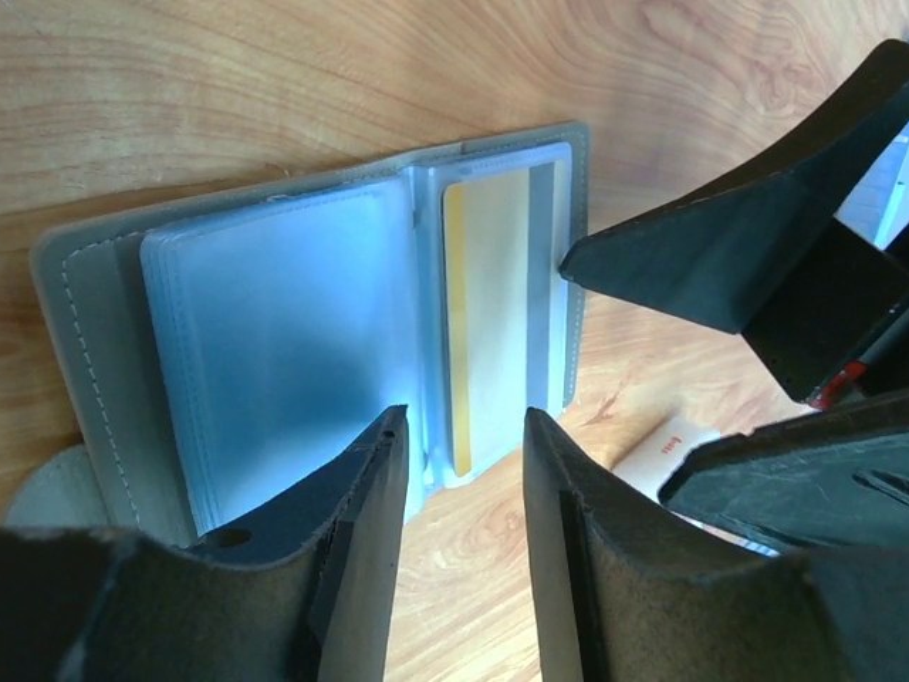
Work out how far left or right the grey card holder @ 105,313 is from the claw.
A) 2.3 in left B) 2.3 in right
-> A
